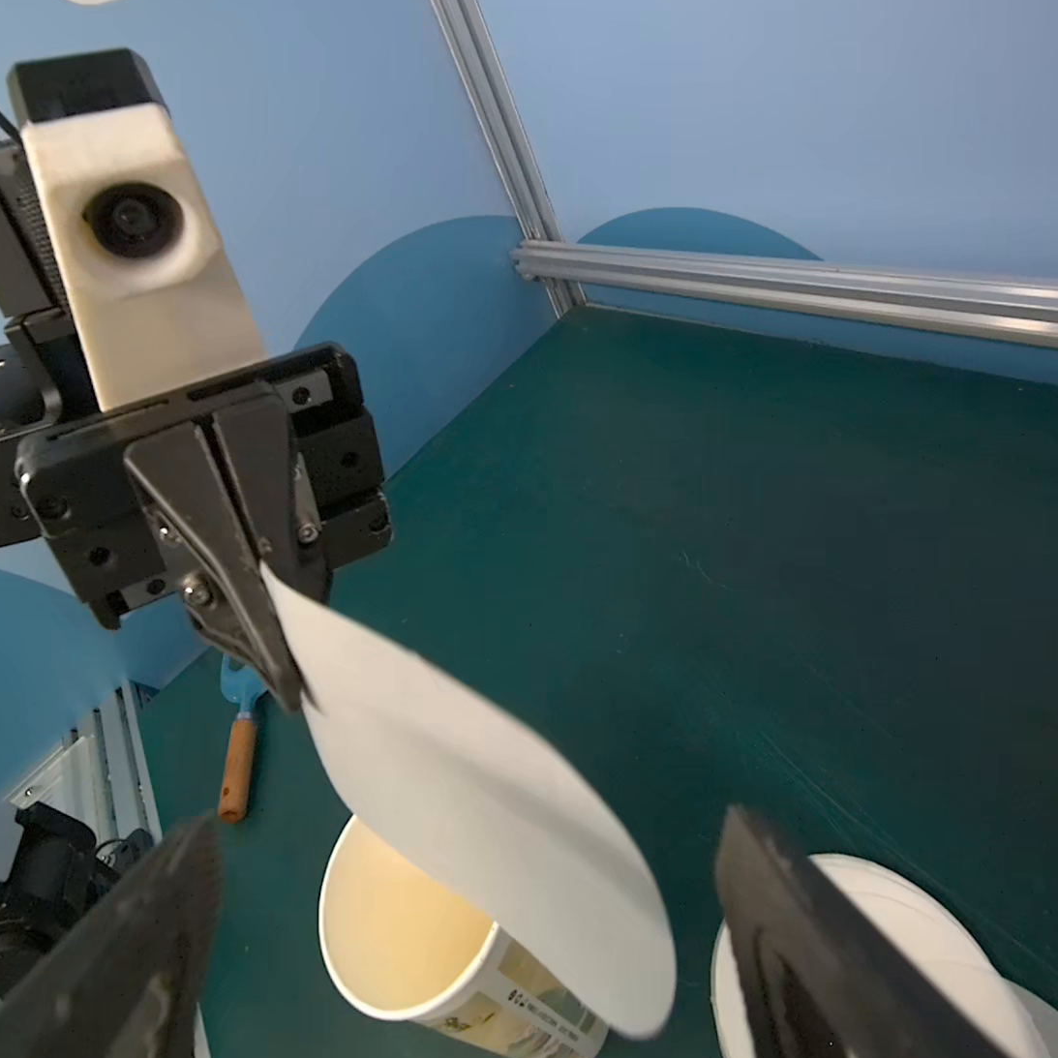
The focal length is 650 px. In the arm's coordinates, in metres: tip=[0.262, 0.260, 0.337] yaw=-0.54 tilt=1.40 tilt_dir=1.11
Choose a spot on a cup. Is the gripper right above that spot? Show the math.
Cup: pixel (425, 962)
Going straight down, the gripper lands: below the picture
Error right in the picture ≈ -0.098 m
Error up in the picture ≈ 0.065 m
Picture right, in the arm's axes = (cos(yaw), sin(yaw)) = (cos(-0.54), sin(-0.54)) = (0.858, -0.514)
Picture up, in the arm's axes = (-sin(yaw), cos(yaw)) = (0.514, 0.858)
Move = error right * picture right + error up * picture up = -0.098 * (0.858, -0.514) + 0.065 * (0.514, 0.858) = (-0.051, 0.106) m
New position = tip + move = (0.262, 0.260) + (-0.051, 0.106) = (0.211, 0.366) m
Length of the move = sqrt((-0.051)^2 + 0.106^2) = 0.118 m
Lined up (within 0.02 m)? 0.118 >= 0.02, so no
